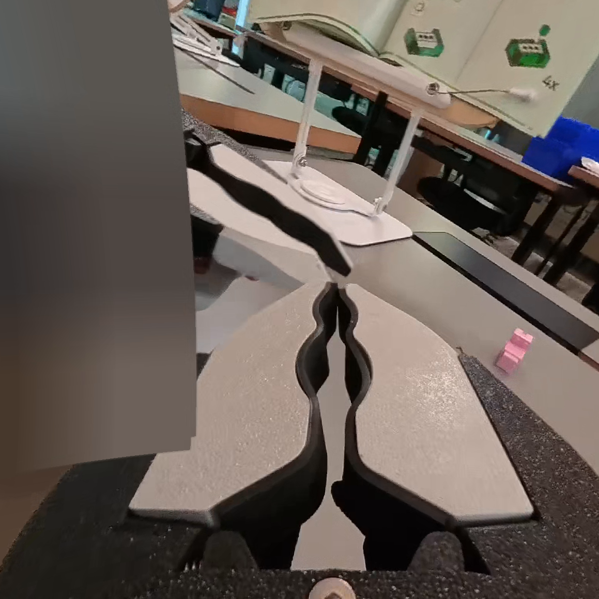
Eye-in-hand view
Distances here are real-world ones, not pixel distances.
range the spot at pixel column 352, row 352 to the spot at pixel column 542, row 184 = 1.751 m
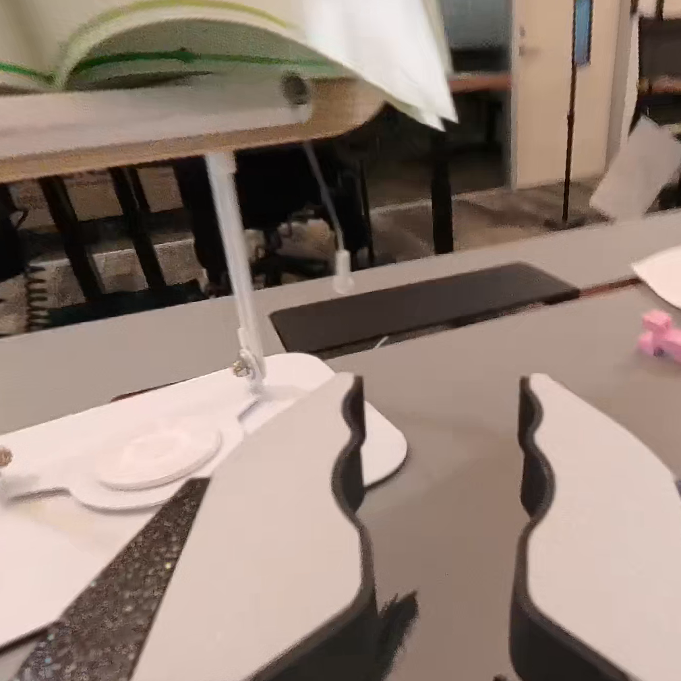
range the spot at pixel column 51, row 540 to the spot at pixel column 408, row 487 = 0.161 m
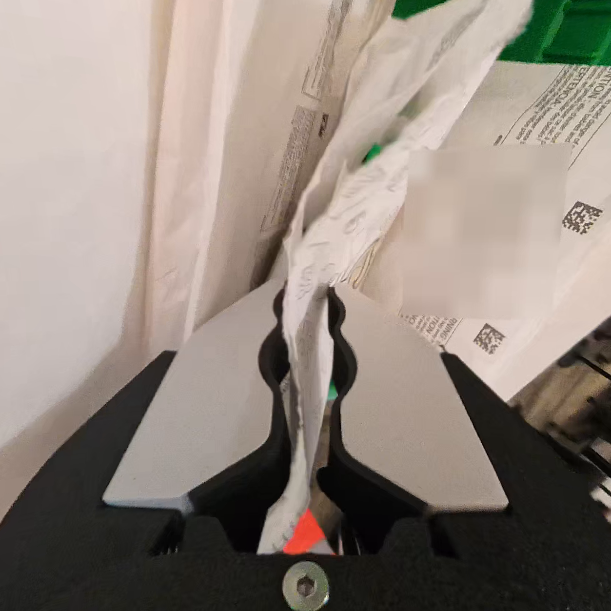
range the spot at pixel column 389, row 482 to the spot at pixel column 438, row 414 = 0.020 m
